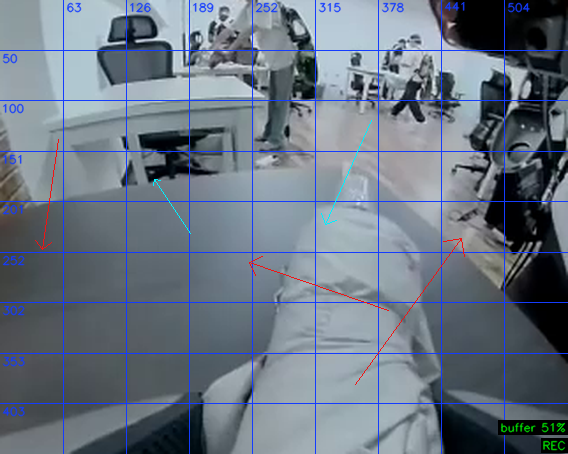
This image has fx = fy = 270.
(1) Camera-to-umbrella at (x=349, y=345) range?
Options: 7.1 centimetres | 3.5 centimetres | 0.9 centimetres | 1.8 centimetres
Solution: 7.1 centimetres
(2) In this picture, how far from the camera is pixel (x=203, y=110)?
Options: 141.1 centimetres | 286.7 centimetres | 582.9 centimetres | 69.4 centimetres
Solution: 69.4 centimetres
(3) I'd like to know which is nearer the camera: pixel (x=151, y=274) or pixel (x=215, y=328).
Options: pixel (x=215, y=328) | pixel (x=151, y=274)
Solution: pixel (x=215, y=328)
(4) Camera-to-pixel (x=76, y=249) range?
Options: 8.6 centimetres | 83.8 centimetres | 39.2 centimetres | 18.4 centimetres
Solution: 18.4 centimetres
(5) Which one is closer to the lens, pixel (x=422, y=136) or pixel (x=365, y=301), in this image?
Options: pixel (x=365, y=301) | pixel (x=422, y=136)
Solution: pixel (x=365, y=301)
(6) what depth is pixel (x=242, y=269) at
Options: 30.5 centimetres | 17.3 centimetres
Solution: 17.3 centimetres
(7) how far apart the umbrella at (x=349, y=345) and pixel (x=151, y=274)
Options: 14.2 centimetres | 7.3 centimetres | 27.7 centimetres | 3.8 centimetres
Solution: 14.2 centimetres
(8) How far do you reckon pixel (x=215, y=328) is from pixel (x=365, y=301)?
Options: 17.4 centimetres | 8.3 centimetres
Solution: 8.3 centimetres
